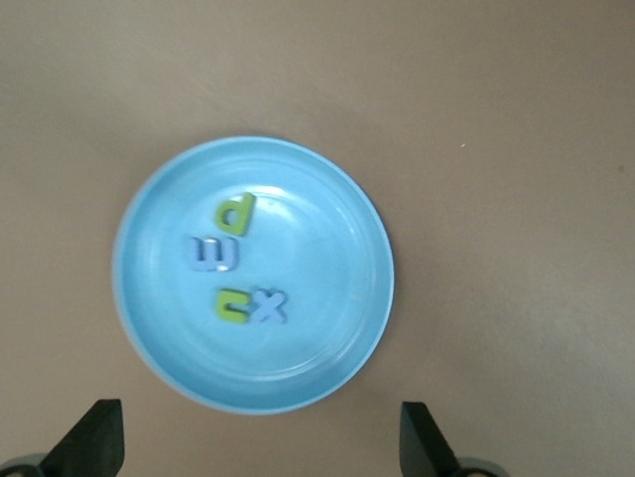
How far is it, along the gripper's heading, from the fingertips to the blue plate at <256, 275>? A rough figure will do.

0.19 meters

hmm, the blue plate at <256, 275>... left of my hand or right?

Left

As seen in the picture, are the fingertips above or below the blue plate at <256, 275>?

Below

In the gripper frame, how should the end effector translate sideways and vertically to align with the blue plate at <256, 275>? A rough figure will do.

Left 0.02 meters and up 0.03 meters

